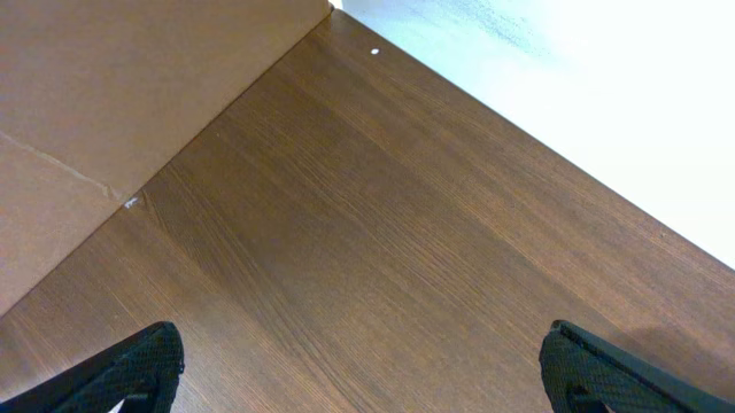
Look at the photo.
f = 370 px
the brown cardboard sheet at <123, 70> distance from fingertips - 43.3 cm
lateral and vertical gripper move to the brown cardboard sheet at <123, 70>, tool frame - 26.1 cm to the left / 3.1 cm up
